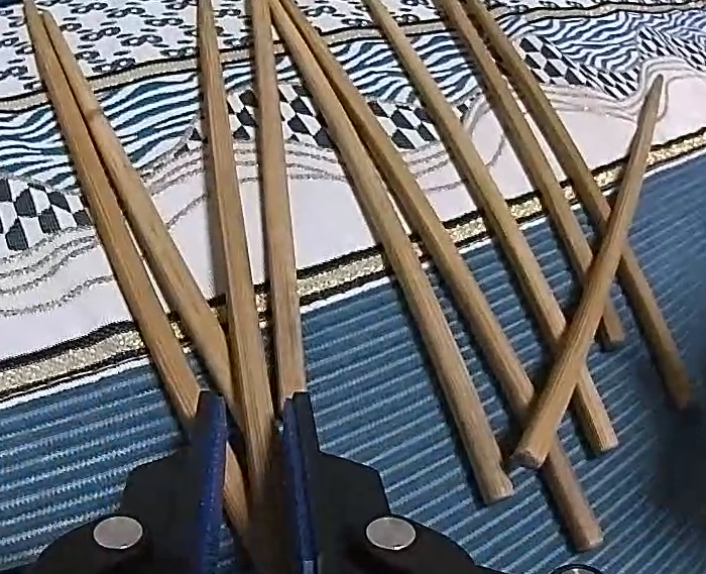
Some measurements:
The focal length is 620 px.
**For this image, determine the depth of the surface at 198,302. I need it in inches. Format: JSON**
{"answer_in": 5.9}

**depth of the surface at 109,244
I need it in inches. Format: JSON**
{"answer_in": 6.0}

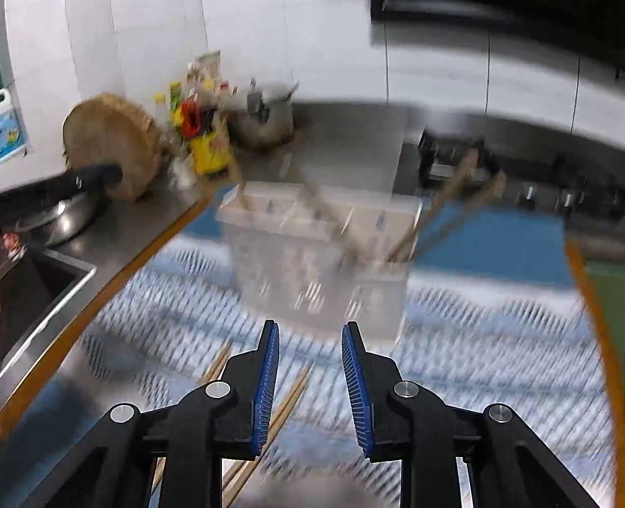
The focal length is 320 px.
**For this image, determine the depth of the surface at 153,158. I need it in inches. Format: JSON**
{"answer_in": 26.4}

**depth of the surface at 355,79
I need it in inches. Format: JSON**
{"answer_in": 36.0}

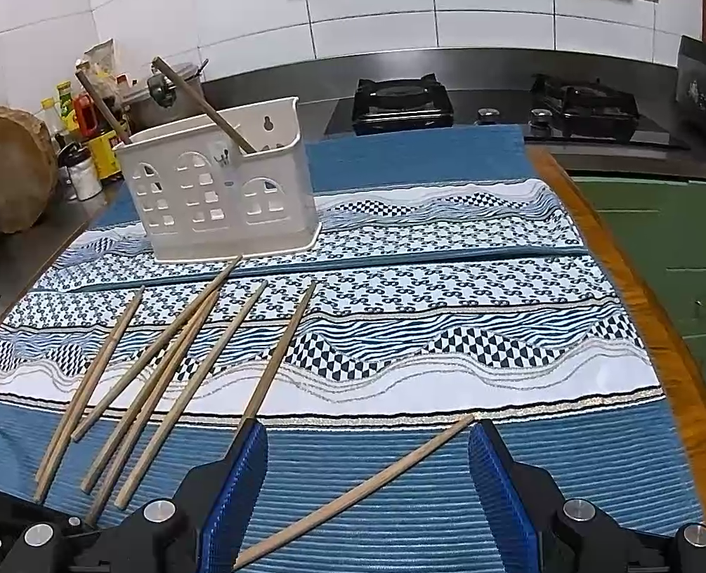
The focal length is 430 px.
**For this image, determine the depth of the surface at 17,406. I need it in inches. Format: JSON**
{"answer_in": 12.2}

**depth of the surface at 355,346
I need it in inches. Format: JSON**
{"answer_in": 12.5}

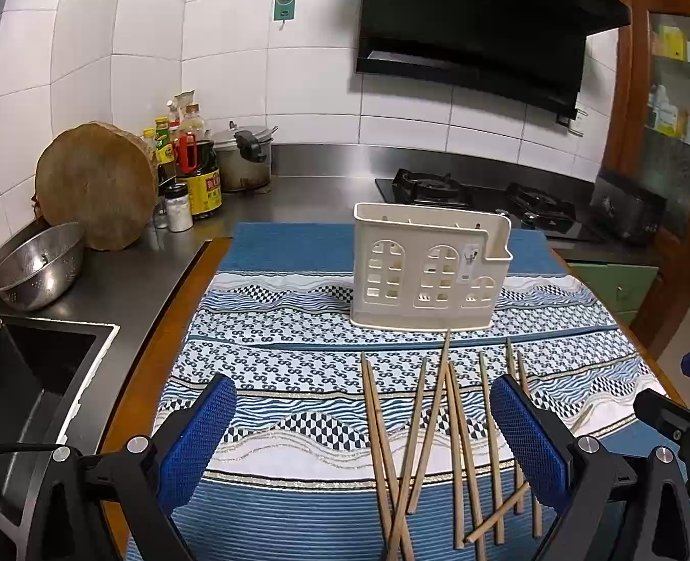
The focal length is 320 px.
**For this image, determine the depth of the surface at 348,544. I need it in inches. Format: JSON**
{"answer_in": 7.2}

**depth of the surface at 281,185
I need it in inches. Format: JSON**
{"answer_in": 38.7}

